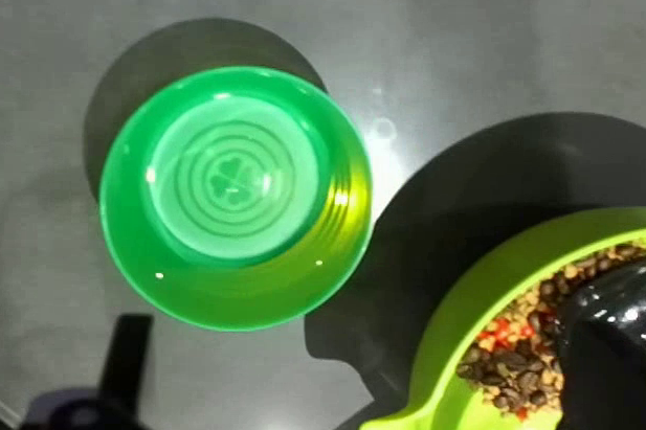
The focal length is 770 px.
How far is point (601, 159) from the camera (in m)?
0.380
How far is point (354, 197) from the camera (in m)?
0.353
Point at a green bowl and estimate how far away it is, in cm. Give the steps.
Pixel: (238, 168)
Endpoints: (99, 198), (370, 198)
Size in pixels = 370 - 99 = 271 px
Actual size ≈ 12.1 cm
Depth = focal length * actual size / size in pixels = 770 * 12.1 / 271 = 34.4 cm
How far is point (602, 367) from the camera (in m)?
0.147
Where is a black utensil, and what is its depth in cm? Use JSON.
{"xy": [633, 297], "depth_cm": 36.2}
